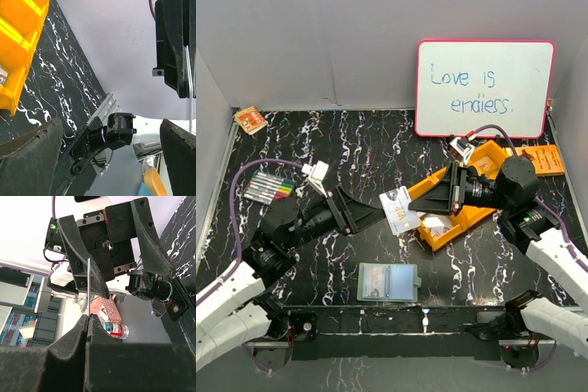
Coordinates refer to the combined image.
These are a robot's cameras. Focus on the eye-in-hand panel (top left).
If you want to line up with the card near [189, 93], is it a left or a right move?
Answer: right
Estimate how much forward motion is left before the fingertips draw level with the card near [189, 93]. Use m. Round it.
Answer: 0.03 m
